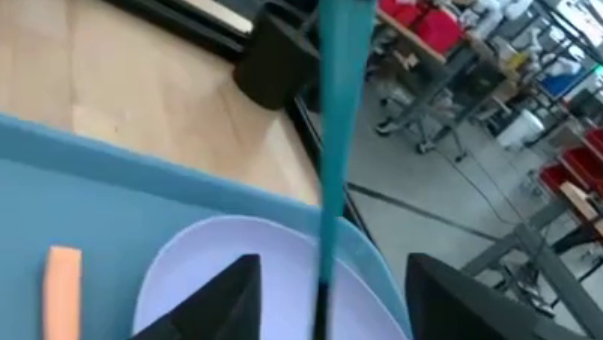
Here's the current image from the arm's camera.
What's the range from the camera to pixel (x=396, y=71)? Answer in a sentence.
Seen from the camera, pixel (x=396, y=71) lies at a depth of 404.6 centimetres.
What's the range from the camera to pixel (x=513, y=336)? Answer in a sentence.
Seen from the camera, pixel (x=513, y=336) lies at a depth of 6.7 centimetres.
What's the range from the camera to pixel (x=78, y=218)? Answer in a sentence.
Seen from the camera, pixel (x=78, y=218) lies at a depth of 30.0 centimetres.
What's the range from the camera to pixel (x=357, y=151)? Answer in a sentence.
Seen from the camera, pixel (x=357, y=151) lies at a depth of 289.2 centimetres.
What's the range from the camera to pixel (x=254, y=199)? Answer in a sentence.
Seen from the camera, pixel (x=254, y=199) lies at a depth of 41.0 centimetres.
